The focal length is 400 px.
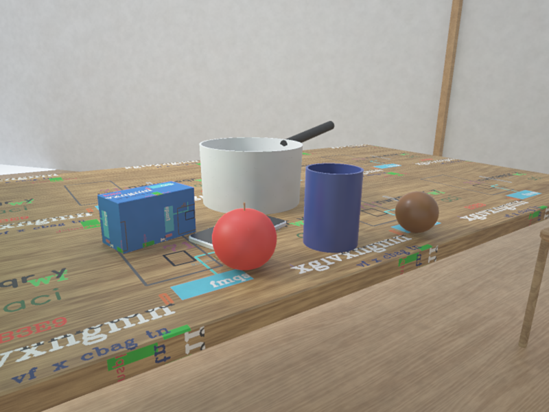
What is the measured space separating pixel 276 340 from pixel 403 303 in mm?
642

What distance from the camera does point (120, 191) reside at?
587 mm

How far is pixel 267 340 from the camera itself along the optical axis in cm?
153.6

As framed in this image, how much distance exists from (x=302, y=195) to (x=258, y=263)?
396 millimetres

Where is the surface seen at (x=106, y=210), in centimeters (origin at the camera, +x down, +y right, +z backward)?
(0.6, -23.2, -55.9)

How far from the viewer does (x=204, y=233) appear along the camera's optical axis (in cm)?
61.0

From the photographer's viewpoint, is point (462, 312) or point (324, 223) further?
point (462, 312)

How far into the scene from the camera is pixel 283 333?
158.5cm

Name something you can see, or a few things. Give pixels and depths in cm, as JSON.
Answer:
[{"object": "pot", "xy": [254, 172], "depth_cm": 70.5}, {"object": "ball", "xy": [416, 211], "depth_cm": 61.7}, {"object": "mug", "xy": [332, 207], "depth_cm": 55.0}, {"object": "box", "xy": [146, 215], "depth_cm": 56.8}]

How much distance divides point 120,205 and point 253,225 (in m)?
0.189

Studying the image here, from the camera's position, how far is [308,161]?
1264mm

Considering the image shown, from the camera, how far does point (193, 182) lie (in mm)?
959

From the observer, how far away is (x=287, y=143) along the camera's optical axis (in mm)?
852

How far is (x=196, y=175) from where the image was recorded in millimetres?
1039

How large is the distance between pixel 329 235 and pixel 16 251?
43.1cm

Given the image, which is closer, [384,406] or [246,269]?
[246,269]

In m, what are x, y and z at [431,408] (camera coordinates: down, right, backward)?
(0.613, 0.474, -1.223)

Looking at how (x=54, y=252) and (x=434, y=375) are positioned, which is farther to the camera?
(x=434, y=375)
